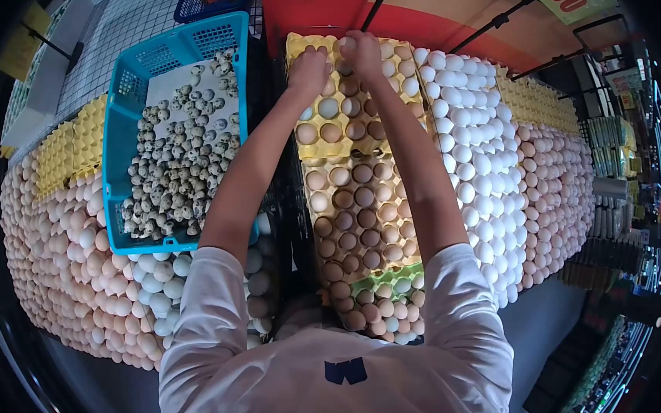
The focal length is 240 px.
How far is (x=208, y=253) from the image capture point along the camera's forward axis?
0.238 metres

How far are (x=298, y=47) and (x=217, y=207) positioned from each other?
0.371m

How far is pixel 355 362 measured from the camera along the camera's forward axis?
255 mm

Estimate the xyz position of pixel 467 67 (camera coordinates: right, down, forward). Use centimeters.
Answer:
(35.0, -35.4, 44.7)

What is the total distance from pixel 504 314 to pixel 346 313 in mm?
527

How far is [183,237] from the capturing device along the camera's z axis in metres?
0.383

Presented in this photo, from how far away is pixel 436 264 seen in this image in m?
0.249

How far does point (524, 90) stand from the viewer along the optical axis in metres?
0.565

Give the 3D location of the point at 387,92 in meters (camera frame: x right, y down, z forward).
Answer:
(0.091, -0.180, 0.334)

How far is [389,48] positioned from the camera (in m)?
0.435

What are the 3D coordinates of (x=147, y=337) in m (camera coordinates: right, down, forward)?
(-0.455, 0.326, 0.385)

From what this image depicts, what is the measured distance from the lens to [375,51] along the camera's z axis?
0.347m

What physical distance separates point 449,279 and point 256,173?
271 millimetres

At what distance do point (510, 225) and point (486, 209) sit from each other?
0.095 m

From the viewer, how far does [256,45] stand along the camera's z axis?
44.3 centimetres

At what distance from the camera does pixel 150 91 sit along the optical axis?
0.422 metres

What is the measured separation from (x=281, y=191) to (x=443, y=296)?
435mm
